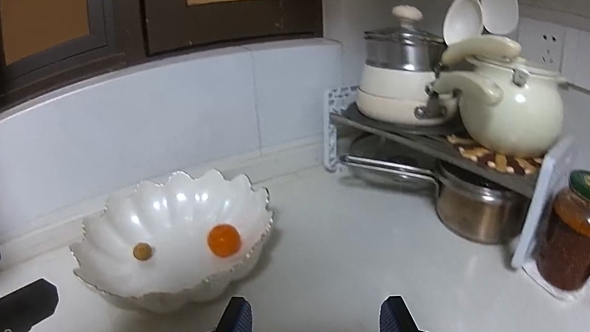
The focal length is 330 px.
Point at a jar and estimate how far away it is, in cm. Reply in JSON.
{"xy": [578, 238], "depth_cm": 30.8}
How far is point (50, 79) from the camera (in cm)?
43.8
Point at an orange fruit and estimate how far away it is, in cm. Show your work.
Pixel: (223, 240)
Opposite edges: (208, 248), (239, 233)
Apparent size = √((239 − 208)² + (248 − 233)²) = 34 px
Actual size ≈ 4.6 cm
Distance = focal length × actual size / apparent size = 330 × 4.6 / 34 = 44.6 cm
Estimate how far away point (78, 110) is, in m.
0.406
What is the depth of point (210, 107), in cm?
52.8
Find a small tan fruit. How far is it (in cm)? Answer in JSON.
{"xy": [142, 251], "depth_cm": 41.7}
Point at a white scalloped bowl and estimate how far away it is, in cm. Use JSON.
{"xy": [122, 221], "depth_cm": 45.7}
